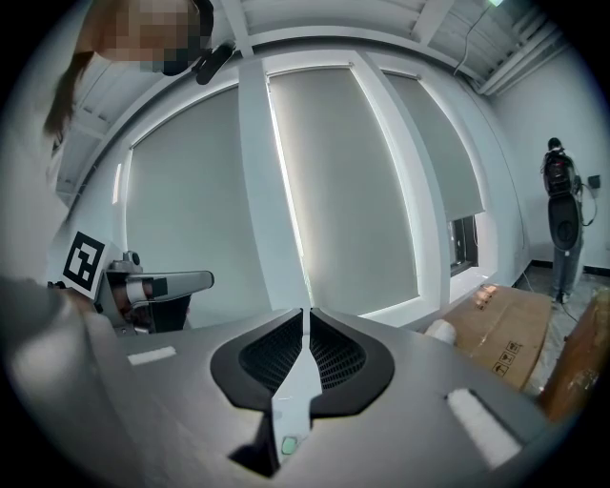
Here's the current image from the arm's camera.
What's the distance to the point at x=413, y=220 from the camera position?
808mm

What is the distance between the point at x=207, y=157 and the point at x=225, y=152, measured point to point?
154mm

Say whether the point at x=225, y=152 is located less than 2000mm from the camera that shot this. Answer yes or no.
Yes

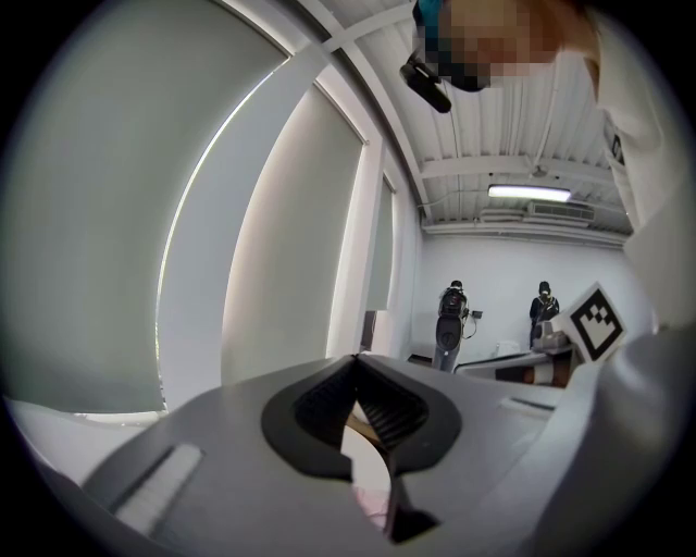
What's the distance to the point at x=415, y=329 from the camera position?
2837mm

What is the distance between the point at x=294, y=240 and the point at x=353, y=323, measured point to point?
645mm

Say whether the point at x=388, y=244 is located less than 860mm from the camera that shot this. Answer yes or no.
No

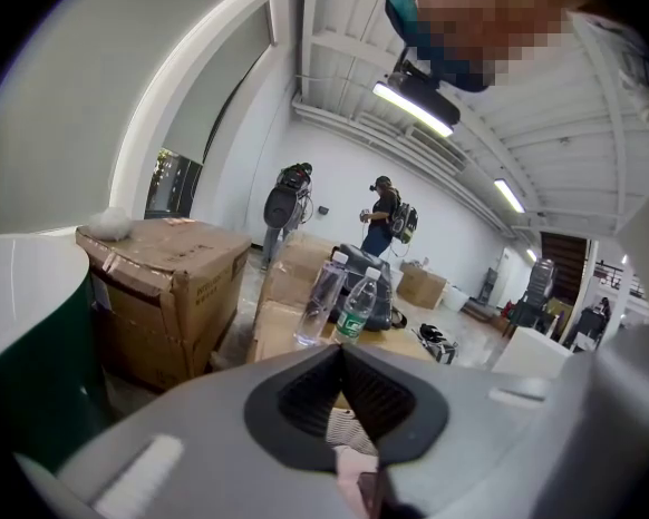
What's the distance to the point at x=449, y=281 from the camera position?
3266mm

What is the distance between the point at x=213, y=355 and the point at x=251, y=149, measured point to point?
1954mm

Say whether the point at x=251, y=149 is located less than 4000mm from the camera that shot this. Answer yes or no.
Yes

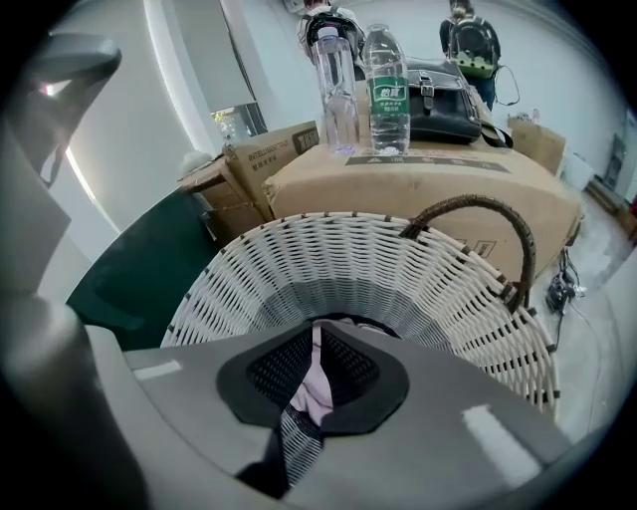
What's the distance to the point at x=194, y=214 from the camera position?
472mm

What is the distance between the point at x=447, y=184 and the point at x=220, y=226, measured point to point?
757mm

Say whether the point at x=447, y=184 is located less than 70mm from the camera that shot this. Answer yes or no.
No

